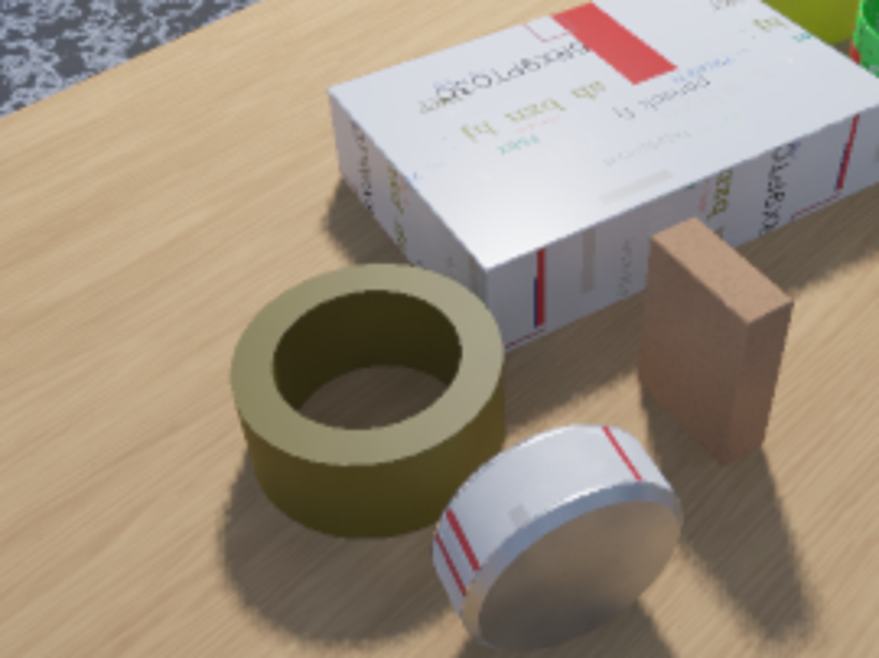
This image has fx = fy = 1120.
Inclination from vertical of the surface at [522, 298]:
0 deg
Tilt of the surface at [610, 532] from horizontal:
90 deg
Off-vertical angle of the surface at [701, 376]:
0 deg
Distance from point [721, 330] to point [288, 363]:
180 mm
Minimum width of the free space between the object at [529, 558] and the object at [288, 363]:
35 mm
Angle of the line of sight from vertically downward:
44 deg
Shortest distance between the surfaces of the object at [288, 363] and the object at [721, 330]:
62 mm
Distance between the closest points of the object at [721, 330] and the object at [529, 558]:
49 mm
